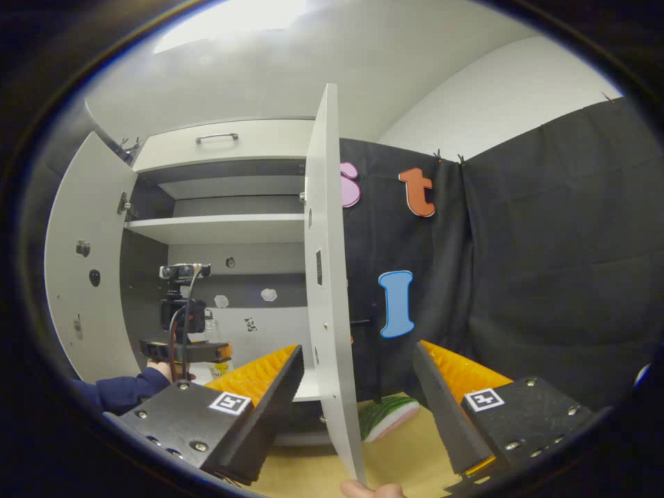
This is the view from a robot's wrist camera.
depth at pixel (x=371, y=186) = 897 mm.
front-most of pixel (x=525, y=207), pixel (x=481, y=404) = Pixel (x=481, y=404).
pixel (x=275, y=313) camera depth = 679 mm.
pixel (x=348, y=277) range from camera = 826 mm.
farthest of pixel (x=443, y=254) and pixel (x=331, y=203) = Pixel (x=443, y=254).
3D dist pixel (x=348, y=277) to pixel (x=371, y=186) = 441 mm.
